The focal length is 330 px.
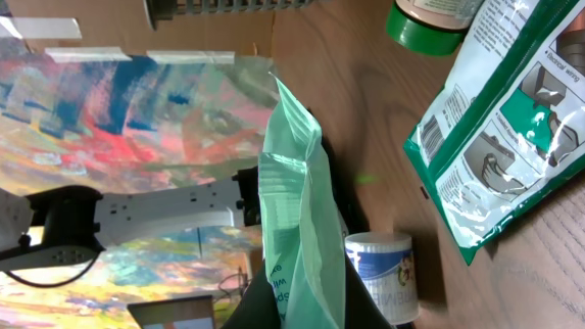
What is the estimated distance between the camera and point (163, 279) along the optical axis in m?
1.710

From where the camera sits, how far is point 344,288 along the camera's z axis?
0.069 meters

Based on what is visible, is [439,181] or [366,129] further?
[366,129]

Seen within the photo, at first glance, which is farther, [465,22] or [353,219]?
[353,219]

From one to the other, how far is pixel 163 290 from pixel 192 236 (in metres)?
0.481

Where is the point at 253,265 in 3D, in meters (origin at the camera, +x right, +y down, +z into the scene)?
(-0.190, 0.496, 1.649)

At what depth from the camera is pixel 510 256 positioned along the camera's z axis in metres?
0.255

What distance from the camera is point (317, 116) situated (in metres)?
0.640

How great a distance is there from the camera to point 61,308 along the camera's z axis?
1.677 metres

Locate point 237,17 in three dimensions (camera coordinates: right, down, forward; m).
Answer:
(-0.145, -0.388, 0.871)

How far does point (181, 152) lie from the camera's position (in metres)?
1.151

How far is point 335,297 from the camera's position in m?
0.066

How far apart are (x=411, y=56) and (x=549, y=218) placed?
0.206 m

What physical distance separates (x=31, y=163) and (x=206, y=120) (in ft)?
1.830

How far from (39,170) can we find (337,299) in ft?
4.249

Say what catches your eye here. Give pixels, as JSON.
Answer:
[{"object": "packet", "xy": [303, 210]}]

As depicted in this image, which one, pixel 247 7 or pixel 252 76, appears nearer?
pixel 247 7

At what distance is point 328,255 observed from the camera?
0.245 feet
